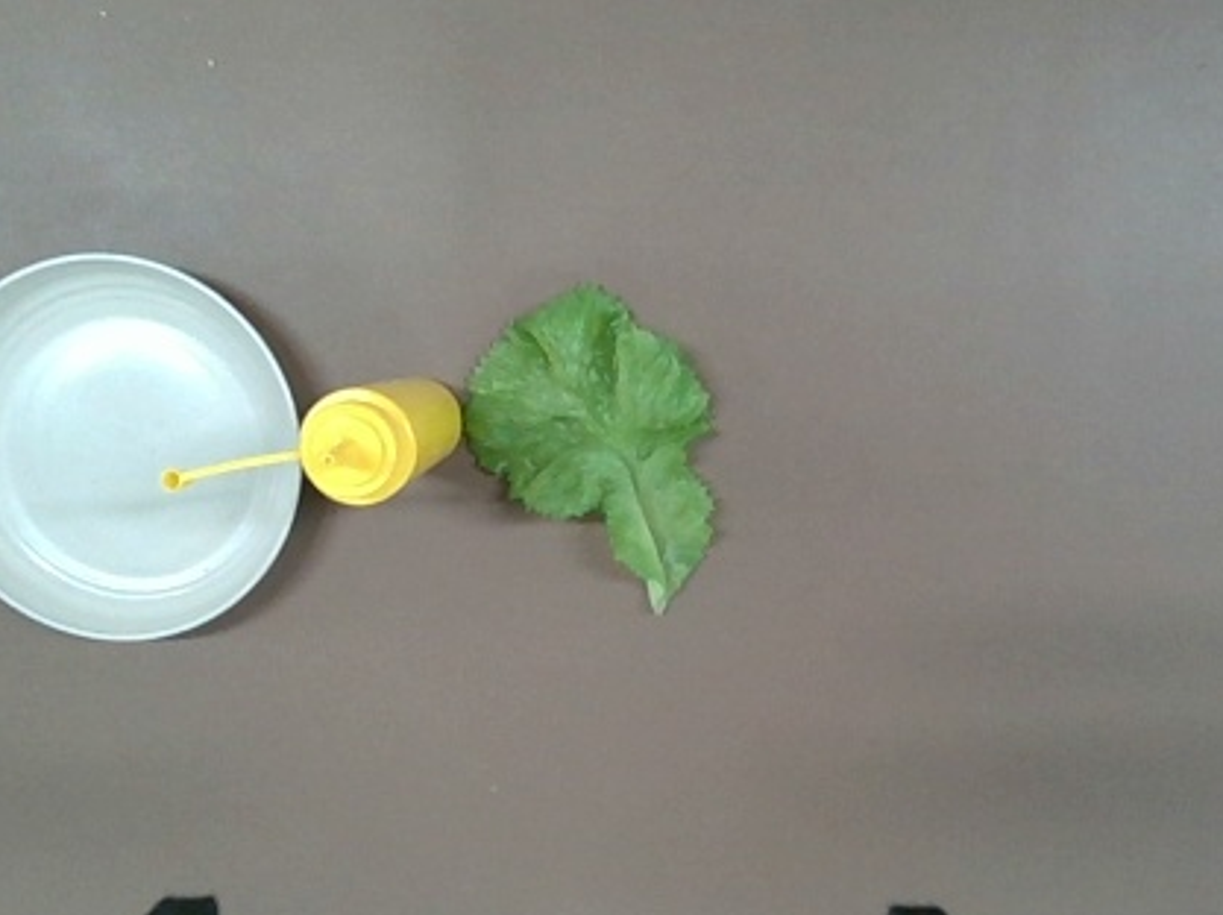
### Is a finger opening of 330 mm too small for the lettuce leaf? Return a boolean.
false

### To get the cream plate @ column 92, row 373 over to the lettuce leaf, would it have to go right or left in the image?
right

